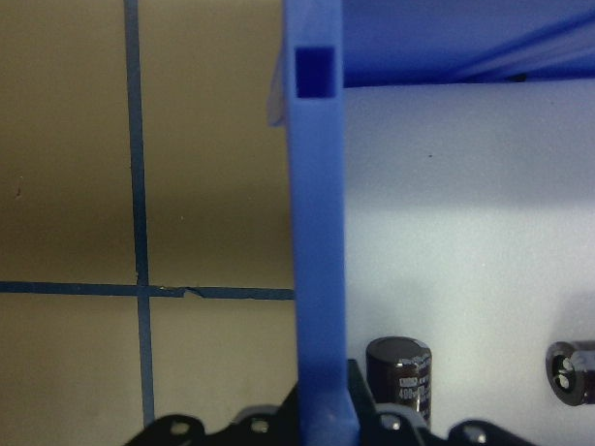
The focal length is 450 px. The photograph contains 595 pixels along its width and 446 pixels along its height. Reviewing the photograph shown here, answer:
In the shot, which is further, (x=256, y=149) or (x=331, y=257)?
(x=256, y=149)

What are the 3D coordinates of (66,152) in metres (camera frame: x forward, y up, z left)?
(0.355, 0.056, 0.183)

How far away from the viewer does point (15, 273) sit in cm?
37.6

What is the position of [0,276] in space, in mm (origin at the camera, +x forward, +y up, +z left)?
(376, -45, 250)

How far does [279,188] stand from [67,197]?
172mm

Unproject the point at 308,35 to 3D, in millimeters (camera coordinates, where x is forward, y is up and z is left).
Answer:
(90, 38, -2)

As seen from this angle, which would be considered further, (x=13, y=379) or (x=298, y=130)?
(x=13, y=379)

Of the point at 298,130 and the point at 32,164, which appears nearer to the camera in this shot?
the point at 298,130

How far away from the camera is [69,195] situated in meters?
0.36

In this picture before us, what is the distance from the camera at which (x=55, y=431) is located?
0.41 metres

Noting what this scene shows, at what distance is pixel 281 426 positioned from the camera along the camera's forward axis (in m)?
0.11

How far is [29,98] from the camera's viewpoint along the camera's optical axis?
0.34 meters

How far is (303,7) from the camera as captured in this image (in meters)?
0.09

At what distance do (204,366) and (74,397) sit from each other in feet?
0.40

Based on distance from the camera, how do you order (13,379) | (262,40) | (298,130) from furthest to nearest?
(13,379) → (262,40) → (298,130)

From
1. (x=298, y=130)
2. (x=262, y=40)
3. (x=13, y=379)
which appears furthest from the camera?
(x=13, y=379)

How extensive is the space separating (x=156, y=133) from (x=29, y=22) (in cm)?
12.1

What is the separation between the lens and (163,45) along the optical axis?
339 mm

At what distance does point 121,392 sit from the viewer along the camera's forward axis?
1.321 feet

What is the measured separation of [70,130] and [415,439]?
34.4 centimetres

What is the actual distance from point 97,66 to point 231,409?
1.023 feet

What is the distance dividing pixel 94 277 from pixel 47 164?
99mm

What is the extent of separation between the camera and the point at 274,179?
14.34 inches
